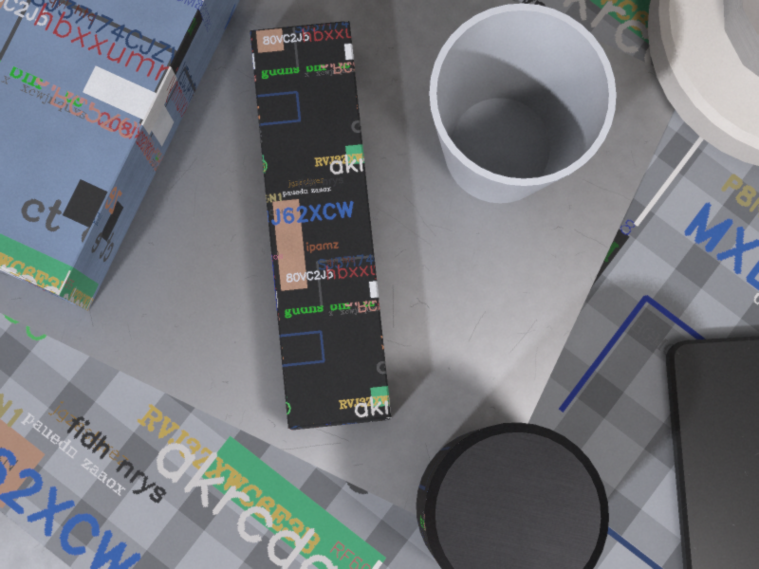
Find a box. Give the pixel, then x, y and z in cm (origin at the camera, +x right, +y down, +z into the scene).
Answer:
(320,226), at (-2.7, -2.7, 65.7)

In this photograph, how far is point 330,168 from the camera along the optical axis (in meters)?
0.660

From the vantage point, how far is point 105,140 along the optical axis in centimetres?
63.2

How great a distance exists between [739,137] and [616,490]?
17.7cm

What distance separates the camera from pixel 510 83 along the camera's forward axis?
0.682m

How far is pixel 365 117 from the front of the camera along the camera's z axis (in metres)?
0.702

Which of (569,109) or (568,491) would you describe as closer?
(568,491)

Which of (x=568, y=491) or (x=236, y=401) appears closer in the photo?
(x=568, y=491)

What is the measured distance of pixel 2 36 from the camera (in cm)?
63.8

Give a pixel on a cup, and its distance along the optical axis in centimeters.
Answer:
(520, 100), 69.8 centimeters

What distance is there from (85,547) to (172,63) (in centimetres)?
23.1

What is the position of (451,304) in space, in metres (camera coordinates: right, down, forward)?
(0.035, 0.010, 0.692)

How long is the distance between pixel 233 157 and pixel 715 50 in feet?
0.772

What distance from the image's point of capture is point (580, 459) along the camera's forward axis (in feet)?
1.884

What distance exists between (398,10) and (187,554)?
28.3 cm

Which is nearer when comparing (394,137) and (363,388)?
(363,388)

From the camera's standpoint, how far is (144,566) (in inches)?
26.66

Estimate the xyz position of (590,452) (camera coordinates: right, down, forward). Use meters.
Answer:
(0.101, 0.081, 0.686)

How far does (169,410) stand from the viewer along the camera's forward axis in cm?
68.6
